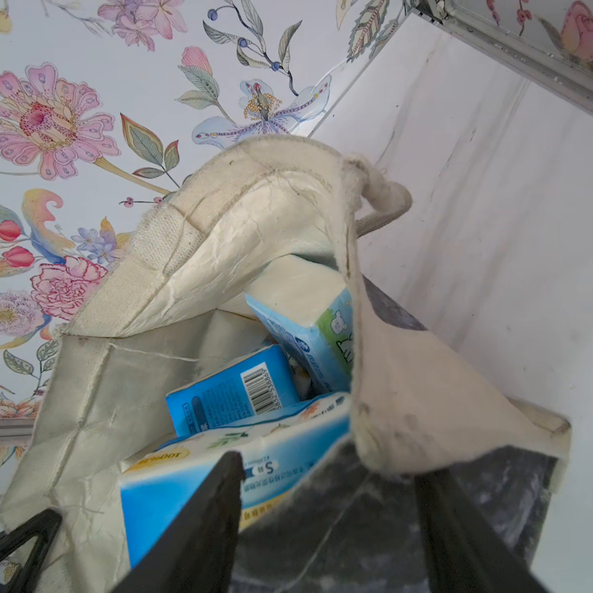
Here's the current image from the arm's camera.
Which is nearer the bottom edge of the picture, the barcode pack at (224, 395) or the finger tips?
the finger tips
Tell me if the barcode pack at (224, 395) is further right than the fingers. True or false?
false
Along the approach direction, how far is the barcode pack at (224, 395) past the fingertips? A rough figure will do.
12 cm
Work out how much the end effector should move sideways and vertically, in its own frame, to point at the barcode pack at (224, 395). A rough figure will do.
left: 8 cm, down: 9 cm
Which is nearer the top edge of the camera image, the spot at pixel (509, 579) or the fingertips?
the fingertips
